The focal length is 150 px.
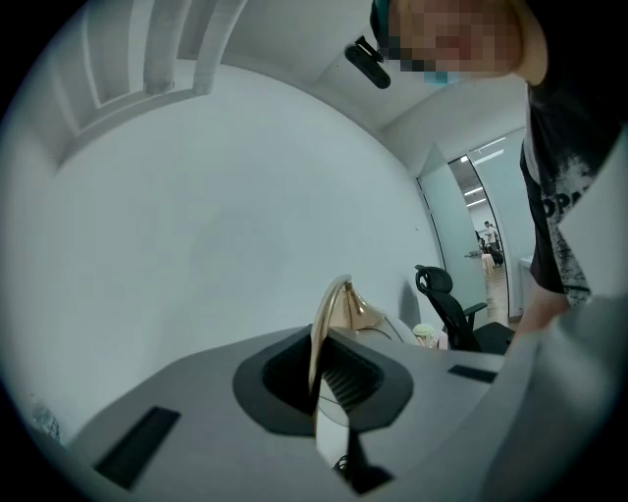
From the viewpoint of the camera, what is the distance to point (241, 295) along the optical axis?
0.35 meters

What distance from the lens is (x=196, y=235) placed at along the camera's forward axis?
0.32 meters

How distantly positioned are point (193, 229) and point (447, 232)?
242.2 cm

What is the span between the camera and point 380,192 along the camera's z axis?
3.275 ft

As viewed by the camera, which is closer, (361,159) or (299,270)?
(299,270)

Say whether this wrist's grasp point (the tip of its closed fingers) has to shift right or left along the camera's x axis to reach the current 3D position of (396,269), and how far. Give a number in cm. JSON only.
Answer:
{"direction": "right", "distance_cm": 51.1}

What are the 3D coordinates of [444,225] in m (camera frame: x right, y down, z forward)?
(1.747, -0.344, 1.597)

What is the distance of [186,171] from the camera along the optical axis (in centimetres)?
32.1

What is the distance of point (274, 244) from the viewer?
440 mm

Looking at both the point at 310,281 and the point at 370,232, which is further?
the point at 370,232

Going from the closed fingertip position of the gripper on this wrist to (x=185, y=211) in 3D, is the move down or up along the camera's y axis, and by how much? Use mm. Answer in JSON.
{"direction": "up", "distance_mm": 159}

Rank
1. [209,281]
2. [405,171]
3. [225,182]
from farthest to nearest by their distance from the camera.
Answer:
[405,171]
[225,182]
[209,281]

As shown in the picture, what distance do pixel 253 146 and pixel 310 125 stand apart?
48.0 centimetres

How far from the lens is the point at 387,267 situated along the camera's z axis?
0.79m

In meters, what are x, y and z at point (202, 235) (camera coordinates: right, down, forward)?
(-0.287, -0.041, 0.326)

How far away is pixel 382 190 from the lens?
1.03m

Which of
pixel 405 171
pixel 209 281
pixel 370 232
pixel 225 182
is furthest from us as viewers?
pixel 405 171

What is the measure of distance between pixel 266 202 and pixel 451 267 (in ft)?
7.80

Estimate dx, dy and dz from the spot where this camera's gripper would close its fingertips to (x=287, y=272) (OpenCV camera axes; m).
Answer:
(-0.090, 0.010, 0.335)

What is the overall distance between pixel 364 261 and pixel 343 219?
8.67 inches

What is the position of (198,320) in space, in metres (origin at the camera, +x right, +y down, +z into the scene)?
(-0.270, 0.160, 0.275)

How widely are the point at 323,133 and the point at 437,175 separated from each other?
1.57 m

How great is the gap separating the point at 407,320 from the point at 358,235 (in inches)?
26.38

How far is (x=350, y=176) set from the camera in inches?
31.65

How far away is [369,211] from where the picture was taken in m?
0.82

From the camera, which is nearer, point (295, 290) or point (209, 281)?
point (209, 281)

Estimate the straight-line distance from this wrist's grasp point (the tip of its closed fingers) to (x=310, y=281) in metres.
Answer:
0.38
